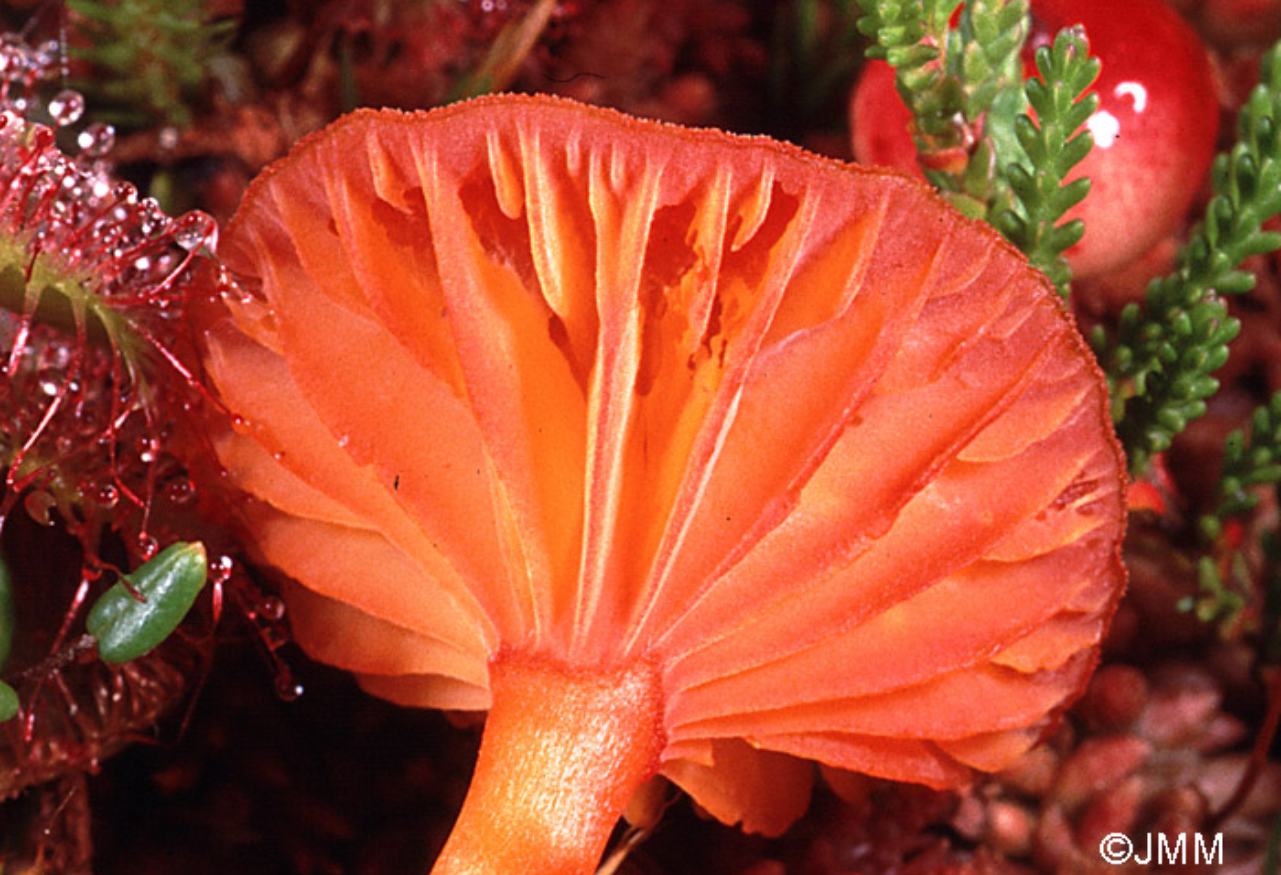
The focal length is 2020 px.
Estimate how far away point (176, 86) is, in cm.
7.6
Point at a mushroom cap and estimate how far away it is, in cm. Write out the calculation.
Position in the image: (672, 440)
Opposite edges: (233, 293), (1119, 594)
Apparent span = sqrt((1119 - 233)^2 + (594 - 293)^2) = 936 px
Physical span ≈ 2.6 cm
Distance from the camera = focal length * physical span / apparent span = 2020 * 2.6 / 936 = 5.6 cm
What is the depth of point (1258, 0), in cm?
8.1
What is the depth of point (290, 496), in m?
0.060
